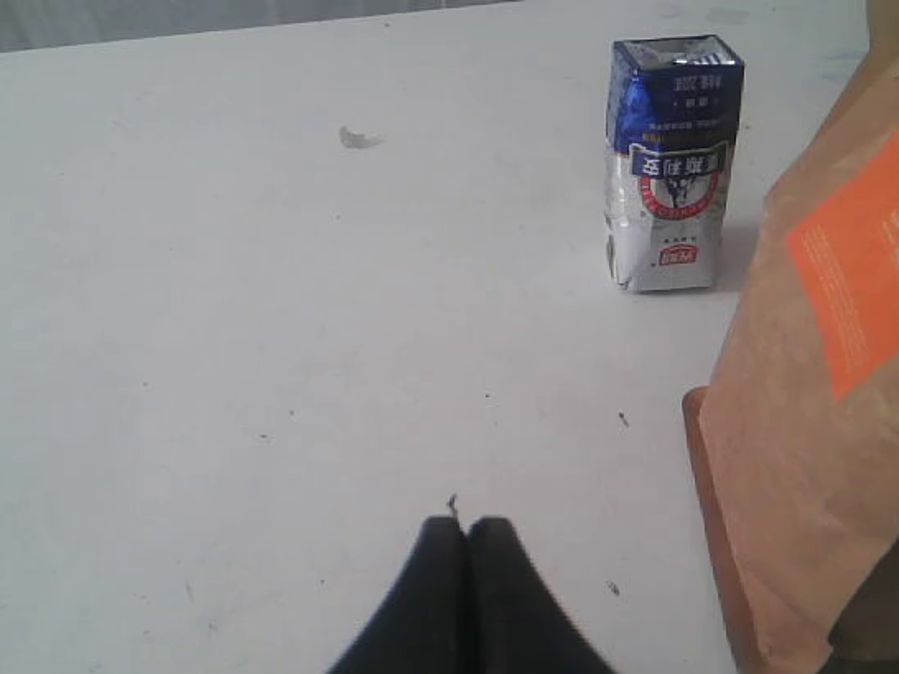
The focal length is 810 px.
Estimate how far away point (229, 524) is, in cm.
28.3
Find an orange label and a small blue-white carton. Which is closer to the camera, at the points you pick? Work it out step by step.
Orange label: pixel (894, 264), depth ≈ 18.7 cm
Small blue-white carton: pixel (672, 165), depth ≈ 33.1 cm
Compare the depths: 18.7 < 33.1
Closer: orange label
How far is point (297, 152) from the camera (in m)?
0.499
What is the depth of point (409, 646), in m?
0.081
